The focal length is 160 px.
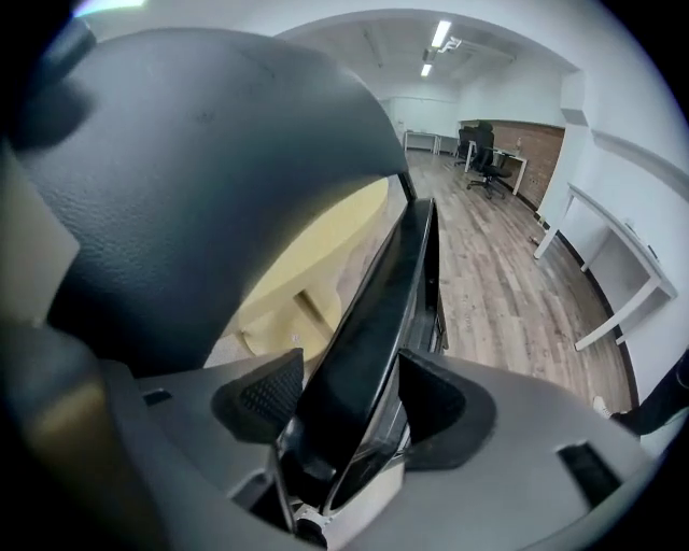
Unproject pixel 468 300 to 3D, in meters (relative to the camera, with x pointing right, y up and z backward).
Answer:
(0.760, -0.170, -0.853)

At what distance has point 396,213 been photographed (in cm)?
163.5

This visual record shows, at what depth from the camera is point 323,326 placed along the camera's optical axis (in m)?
0.418

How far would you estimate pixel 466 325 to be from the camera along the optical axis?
0.753 m

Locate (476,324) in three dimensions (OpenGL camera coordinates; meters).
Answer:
(0.736, -0.288, -0.746)

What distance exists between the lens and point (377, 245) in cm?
128.0

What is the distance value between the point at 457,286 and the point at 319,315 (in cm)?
95.4

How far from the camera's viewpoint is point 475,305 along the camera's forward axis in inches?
32.51

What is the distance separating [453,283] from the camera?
37.57 inches

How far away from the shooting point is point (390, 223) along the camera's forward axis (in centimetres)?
150.5

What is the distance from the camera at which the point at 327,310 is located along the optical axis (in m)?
0.571

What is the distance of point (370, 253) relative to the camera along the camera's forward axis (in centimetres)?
121.8

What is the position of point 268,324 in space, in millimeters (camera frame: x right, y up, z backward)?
(-283, -191, -559)

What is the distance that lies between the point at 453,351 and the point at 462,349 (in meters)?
0.052
